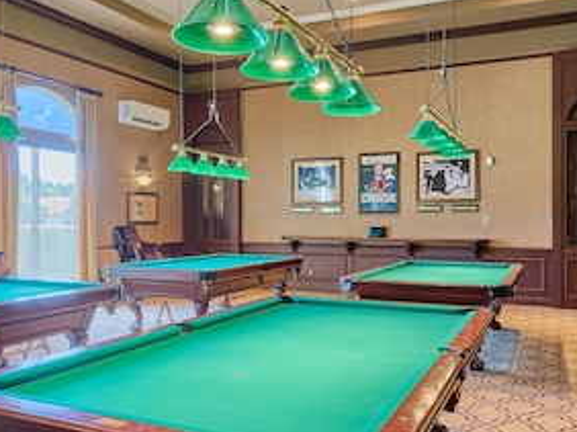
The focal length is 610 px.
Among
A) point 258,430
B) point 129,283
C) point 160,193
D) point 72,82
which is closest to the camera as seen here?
point 258,430

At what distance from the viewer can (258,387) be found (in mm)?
1990

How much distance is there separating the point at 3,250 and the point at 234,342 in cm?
541

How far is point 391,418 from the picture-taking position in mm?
1626

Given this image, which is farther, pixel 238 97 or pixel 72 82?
pixel 238 97

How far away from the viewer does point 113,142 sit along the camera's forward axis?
926 centimetres

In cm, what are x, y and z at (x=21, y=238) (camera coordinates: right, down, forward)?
(-352, 29, 771)

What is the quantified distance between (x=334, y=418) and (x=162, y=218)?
901 centimetres

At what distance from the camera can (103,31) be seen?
894cm

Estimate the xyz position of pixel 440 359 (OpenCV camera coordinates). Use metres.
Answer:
(0.55, 0.52, 2.29)

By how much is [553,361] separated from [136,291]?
3825 mm

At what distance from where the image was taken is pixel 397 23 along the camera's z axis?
919cm

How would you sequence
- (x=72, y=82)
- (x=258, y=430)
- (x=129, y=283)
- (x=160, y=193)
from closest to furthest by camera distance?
(x=258, y=430), (x=129, y=283), (x=72, y=82), (x=160, y=193)

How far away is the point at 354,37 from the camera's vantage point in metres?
9.63

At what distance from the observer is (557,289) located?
874cm

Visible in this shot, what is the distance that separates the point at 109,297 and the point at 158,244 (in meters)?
5.28

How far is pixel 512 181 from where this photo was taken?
9.01 m

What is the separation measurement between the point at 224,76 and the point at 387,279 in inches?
260

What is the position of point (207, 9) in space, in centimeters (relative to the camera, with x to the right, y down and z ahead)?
(-33, -82, 241)

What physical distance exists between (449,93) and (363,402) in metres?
8.21

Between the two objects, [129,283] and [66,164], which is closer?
[129,283]

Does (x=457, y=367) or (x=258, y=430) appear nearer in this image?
(x=258, y=430)

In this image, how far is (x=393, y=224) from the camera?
31.8ft
